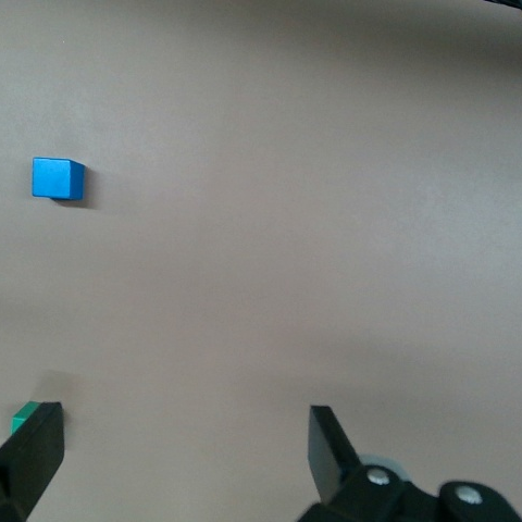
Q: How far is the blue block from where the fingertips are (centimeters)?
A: 44.3 centimeters
